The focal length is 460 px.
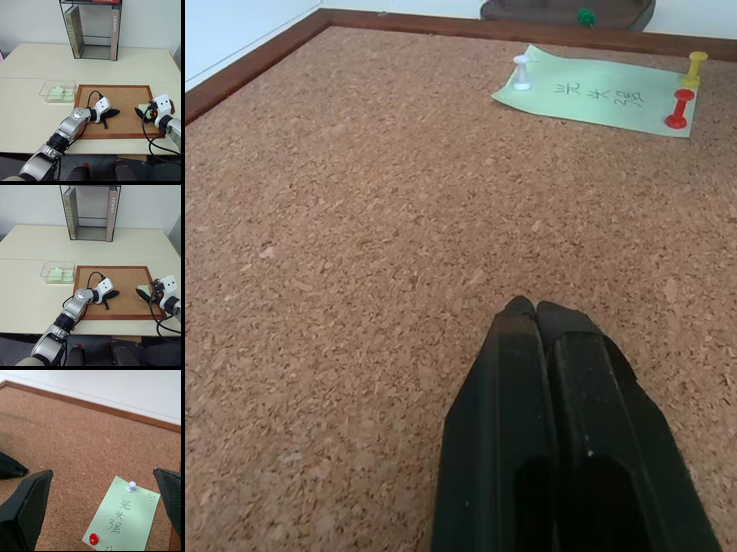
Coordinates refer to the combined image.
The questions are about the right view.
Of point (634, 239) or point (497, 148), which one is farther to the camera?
point (497, 148)

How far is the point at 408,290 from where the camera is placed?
0.388 feet

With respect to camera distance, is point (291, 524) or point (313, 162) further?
point (313, 162)

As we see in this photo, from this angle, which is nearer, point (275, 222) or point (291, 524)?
point (291, 524)

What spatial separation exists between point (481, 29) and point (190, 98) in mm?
139

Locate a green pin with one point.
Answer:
[584,15]

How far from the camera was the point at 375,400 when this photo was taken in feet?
0.32

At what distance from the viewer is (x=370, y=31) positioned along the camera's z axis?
0.24m

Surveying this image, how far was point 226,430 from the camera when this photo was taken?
9.8cm

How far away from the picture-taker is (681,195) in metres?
0.13

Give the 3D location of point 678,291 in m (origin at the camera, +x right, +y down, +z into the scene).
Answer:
(0.055, 0.004, 0.110)

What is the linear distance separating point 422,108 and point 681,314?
0.424 feet

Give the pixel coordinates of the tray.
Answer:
(527, 11)

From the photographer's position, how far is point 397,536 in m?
0.08

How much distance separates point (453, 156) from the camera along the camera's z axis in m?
0.16

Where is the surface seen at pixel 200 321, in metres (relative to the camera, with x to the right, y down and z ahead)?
(-0.066, 0.012, 0.119)

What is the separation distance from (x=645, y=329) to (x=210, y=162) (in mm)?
159

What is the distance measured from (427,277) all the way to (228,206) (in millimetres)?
76

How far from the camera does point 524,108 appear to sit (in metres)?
0.17
